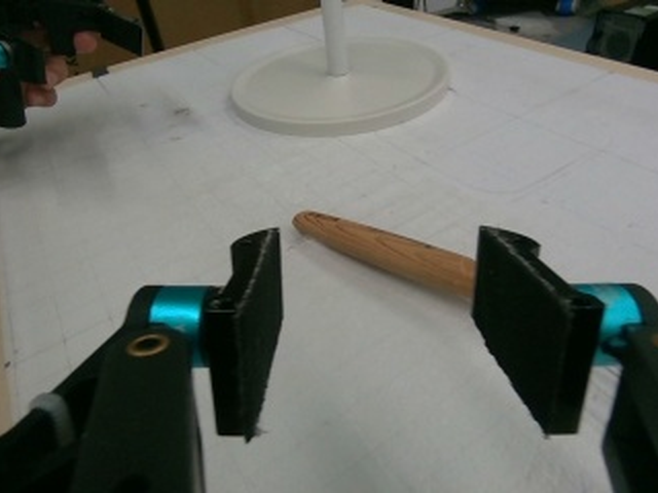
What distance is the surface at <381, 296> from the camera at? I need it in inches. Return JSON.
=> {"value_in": 8.9}
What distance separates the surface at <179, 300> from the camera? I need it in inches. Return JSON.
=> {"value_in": 3.2}
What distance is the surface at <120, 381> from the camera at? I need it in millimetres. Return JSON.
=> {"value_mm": 61}
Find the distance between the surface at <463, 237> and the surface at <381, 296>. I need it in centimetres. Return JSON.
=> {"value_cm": 6.5}
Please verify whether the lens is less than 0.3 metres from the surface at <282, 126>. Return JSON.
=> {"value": false}
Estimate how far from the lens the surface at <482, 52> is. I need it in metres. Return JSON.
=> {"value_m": 0.468}
